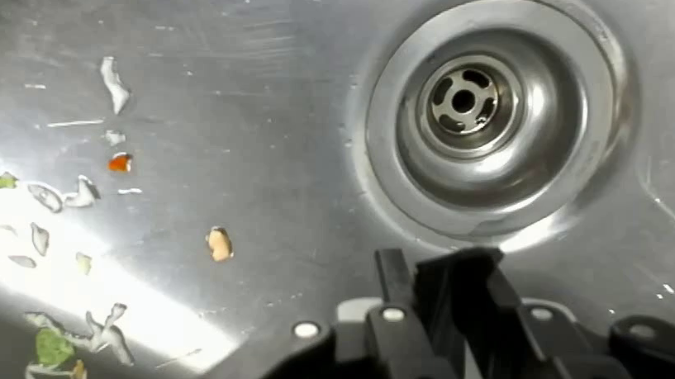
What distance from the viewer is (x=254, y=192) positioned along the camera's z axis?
0.910 ft

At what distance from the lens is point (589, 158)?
0.282 meters

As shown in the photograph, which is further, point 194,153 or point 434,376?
point 194,153

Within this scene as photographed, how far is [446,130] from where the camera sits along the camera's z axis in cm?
28.4

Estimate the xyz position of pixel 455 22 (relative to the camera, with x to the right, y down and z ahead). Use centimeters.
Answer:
(4.8, -6.8, 25.5)

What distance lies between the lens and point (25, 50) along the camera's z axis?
0.817 feet

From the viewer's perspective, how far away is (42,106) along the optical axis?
10.14 inches

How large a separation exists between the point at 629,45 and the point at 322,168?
0.139 metres

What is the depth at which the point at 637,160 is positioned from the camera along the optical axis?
28.1 cm

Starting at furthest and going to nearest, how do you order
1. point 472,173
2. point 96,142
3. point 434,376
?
1. point 472,173
2. point 96,142
3. point 434,376

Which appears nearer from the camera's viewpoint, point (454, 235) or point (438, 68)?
point (438, 68)

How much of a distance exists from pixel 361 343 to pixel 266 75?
0.524 feet

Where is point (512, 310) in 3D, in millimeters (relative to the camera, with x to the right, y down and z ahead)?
(37, 26, 129)

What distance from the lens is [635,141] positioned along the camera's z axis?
10.95 inches

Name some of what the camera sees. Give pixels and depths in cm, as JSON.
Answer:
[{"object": "drain", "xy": [488, 124], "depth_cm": 28.4}]

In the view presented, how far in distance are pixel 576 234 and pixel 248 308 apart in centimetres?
16.4

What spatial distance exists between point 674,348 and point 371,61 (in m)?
0.174

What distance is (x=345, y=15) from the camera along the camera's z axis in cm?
25.1
